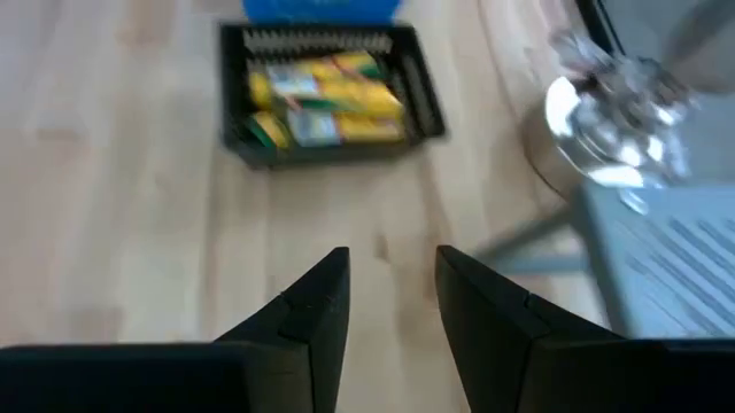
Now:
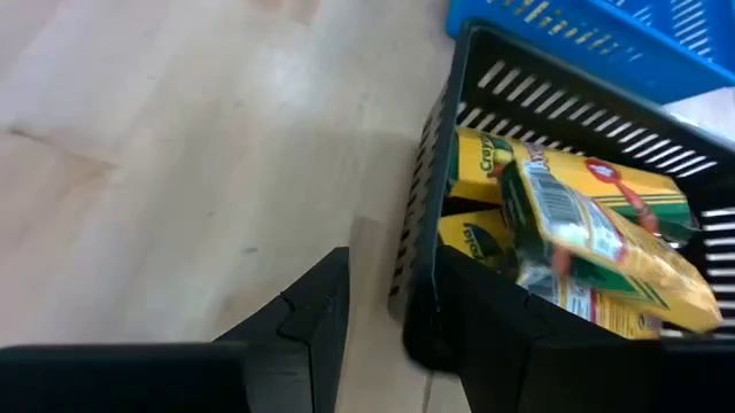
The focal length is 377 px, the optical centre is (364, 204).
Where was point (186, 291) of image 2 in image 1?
[133, 176]
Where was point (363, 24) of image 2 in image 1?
[198, 31]
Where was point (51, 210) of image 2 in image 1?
[61, 157]
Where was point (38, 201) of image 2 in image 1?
[54, 155]
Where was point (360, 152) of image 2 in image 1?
[209, 96]
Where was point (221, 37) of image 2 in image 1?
[119, 61]
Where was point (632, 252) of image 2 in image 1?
[327, 89]
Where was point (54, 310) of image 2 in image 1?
[76, 195]
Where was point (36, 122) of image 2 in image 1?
[42, 124]
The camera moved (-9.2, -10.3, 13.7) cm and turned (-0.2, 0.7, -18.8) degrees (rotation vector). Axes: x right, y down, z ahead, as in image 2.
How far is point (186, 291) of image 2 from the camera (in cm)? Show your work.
Same point in image 1: (133, 176)
Lens distortion: small
Corrected for the turn = (133, 176) rotated by (0.2, -0.7, 18.8) degrees = (148, 100)
Parallax in y = 100 - 291 = -191 px
Pixels from centre = 100 - 204 = -104 px
Depth = (focal length · move down - pixels from centre · move ahead) / parallax = (377 · (-10.3) - (-104) · 13.7) / (-191) = (-3883.1 - (-1424.8)) / (-191) = -2458.3 / (-191) = 12.9 cm
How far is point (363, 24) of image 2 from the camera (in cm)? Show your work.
Same point in image 1: (198, 31)
Lens distortion: small
Corrected for the turn = (198, 31) rotated by (0.2, -0.7, 18.8) degrees = (258, -17)
Parallax in x = 258 - 363 = -105 px
Pixels from centre = 258 - 364 = -106 px
Depth = (focal length · move right - pixels from centre · move ahead) / parallax = (377 · (-9.2) - (-106) · 13.7) / (-105) = (-3468.4 - (-1452.2)) / (-105) = -2016.2 / (-105) = 19.2 cm
